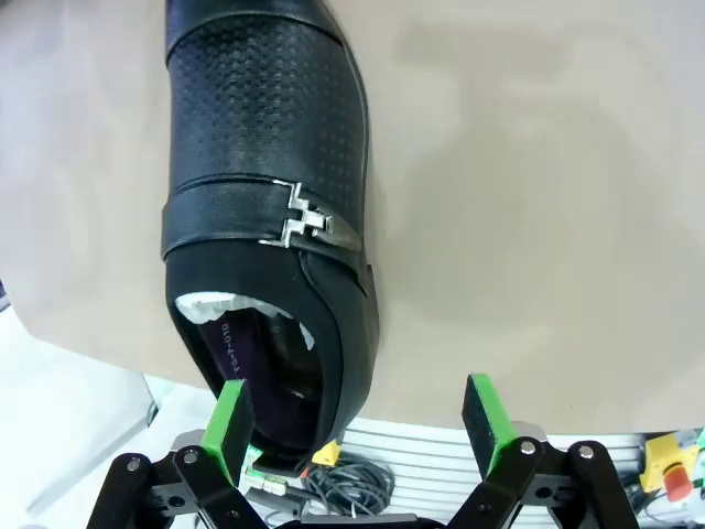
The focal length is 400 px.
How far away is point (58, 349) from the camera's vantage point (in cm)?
125.8

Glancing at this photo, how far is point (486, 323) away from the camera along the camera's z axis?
0.752ft

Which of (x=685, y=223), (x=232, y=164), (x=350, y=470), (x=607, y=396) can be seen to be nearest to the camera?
(x=232, y=164)

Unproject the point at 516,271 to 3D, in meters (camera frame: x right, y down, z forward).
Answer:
(0.091, 0.000, 0.210)

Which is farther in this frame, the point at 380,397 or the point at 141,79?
the point at 380,397

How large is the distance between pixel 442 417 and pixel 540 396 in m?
0.072

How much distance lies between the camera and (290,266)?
0.142m

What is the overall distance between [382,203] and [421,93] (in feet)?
0.203

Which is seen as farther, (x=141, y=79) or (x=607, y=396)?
(x=607, y=396)

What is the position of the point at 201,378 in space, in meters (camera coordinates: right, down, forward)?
(-0.128, 0.091, 0.316)

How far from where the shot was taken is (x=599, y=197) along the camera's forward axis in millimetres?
179

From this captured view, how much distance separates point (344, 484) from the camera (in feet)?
1.742

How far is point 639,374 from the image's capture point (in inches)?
8.60

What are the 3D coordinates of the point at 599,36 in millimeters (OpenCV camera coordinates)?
(119, -113, 142)

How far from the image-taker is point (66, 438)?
1195 millimetres

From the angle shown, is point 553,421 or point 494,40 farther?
point 553,421

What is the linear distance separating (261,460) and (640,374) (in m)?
0.246

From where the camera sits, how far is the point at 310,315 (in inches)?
5.91

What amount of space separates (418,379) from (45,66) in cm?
36.7

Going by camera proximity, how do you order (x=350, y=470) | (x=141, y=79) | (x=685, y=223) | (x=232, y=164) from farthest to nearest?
(x=350, y=470), (x=141, y=79), (x=685, y=223), (x=232, y=164)

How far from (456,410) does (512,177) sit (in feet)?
0.543

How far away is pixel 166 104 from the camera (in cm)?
21.1

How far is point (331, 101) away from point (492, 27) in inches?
3.42
